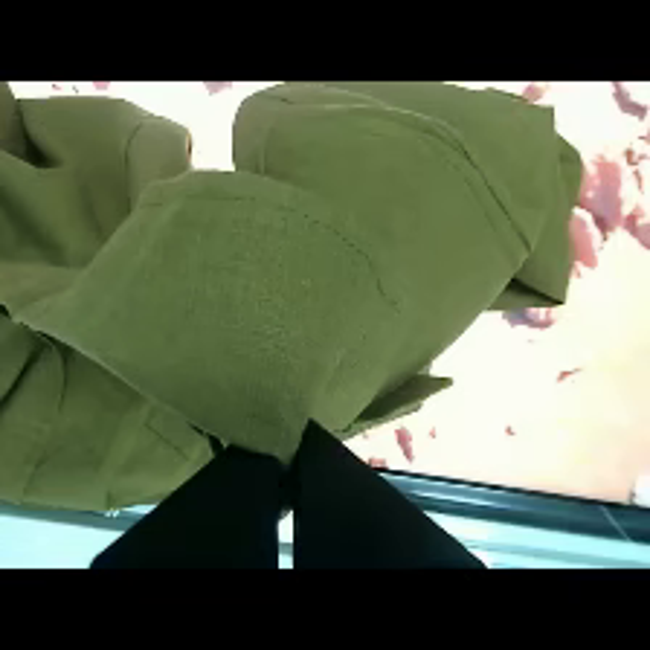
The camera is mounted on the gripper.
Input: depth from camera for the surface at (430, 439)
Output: Roughly 46.8 cm.
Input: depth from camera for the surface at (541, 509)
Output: Roughly 47.7 cm.
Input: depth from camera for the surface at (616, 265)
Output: Roughly 43.0 cm.
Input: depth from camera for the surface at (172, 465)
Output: Roughly 43.9 cm.
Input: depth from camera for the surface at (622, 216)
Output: Roughly 42.1 cm.
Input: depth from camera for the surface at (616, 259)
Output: Roughly 42.9 cm.
